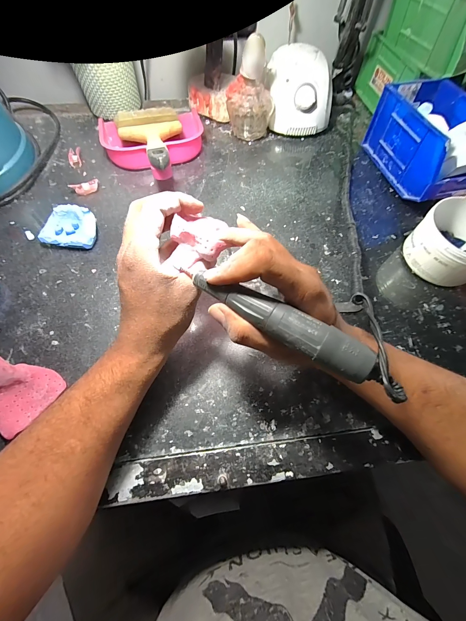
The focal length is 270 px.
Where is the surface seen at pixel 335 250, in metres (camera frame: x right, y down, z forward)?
(0.137, -0.081, 0.357)

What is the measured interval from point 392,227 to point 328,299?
0.824 feet

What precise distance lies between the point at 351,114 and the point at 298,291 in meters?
0.484

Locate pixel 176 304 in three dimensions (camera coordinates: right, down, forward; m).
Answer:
(-0.047, -0.005, 0.224)

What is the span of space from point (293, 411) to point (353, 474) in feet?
1.000

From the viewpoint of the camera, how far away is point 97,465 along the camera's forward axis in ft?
0.677

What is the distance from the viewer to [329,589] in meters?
0.232

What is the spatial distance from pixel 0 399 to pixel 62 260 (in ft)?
0.559

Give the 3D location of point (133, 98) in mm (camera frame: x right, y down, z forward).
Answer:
(-171, -364, 458)

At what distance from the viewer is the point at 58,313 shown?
30.6 cm

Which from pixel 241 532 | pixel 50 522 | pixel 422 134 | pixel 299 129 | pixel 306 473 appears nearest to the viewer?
pixel 50 522

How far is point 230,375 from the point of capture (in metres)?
0.282

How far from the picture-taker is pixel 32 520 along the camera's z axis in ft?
0.590

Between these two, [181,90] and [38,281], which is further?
[181,90]

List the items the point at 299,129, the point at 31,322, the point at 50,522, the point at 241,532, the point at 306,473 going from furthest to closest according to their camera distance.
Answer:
the point at 241,532
the point at 299,129
the point at 31,322
the point at 306,473
the point at 50,522

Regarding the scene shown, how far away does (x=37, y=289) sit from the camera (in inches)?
12.57

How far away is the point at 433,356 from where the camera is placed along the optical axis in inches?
11.71

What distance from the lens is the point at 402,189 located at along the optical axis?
15.40 inches

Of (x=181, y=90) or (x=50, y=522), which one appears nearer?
(x=50, y=522)

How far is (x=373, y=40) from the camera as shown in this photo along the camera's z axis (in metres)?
0.472

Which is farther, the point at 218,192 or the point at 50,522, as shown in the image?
the point at 218,192

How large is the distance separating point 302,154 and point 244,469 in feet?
1.535

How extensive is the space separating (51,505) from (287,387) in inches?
8.38
